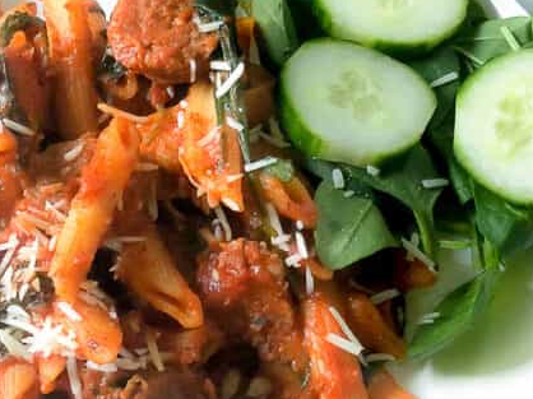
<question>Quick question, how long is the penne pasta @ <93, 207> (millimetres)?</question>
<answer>52 mm</answer>
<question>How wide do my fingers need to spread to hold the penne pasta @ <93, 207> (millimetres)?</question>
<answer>12 mm</answer>
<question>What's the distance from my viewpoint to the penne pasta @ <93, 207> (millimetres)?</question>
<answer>472 mm</answer>
